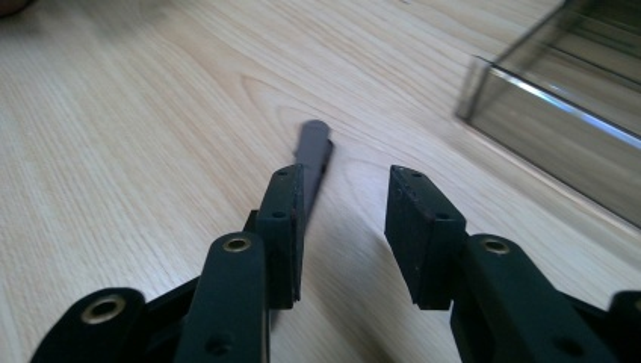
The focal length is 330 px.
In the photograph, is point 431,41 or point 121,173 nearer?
point 121,173

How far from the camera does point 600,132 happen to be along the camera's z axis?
0.131m

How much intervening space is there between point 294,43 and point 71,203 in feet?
0.432

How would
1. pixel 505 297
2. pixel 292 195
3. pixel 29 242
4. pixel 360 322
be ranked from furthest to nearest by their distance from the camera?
pixel 29 242 > pixel 360 322 > pixel 292 195 > pixel 505 297

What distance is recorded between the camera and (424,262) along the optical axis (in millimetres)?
72

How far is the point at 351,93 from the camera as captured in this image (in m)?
0.156

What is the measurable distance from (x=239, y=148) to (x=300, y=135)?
2.7 cm

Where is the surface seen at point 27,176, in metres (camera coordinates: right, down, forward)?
(-0.128, -0.002, 0.143)

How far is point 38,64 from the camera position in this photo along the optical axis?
19.0cm

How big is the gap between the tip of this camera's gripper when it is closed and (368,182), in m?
0.020

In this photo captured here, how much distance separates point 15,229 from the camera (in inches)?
5.08

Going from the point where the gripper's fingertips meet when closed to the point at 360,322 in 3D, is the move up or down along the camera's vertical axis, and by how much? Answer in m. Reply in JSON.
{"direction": "down", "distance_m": 0.037}

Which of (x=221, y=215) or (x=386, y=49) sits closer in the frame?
(x=221, y=215)

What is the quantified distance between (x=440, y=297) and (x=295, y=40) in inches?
6.18

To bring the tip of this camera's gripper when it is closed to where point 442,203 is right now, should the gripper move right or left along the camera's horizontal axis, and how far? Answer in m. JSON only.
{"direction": "right", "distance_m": 0.019}

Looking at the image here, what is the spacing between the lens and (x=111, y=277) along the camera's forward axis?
4.51 inches

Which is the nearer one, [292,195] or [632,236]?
[292,195]

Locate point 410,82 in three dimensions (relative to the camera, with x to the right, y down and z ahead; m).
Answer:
(0.043, -0.047, 0.157)

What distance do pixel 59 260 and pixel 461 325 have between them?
5.34 inches

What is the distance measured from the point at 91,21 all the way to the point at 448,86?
8.84 inches

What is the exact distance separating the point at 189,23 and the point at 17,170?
0.121 metres

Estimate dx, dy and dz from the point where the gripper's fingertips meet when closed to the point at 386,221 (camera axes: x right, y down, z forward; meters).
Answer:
(0.014, 0.007, 0.001)

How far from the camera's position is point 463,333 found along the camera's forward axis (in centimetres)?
6.7

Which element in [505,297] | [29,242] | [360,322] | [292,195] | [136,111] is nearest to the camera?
[505,297]

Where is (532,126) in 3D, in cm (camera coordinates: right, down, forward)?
(8.8, -2.3, 13.5)

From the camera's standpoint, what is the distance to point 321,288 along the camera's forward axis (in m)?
0.107

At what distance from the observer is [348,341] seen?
9.8 cm
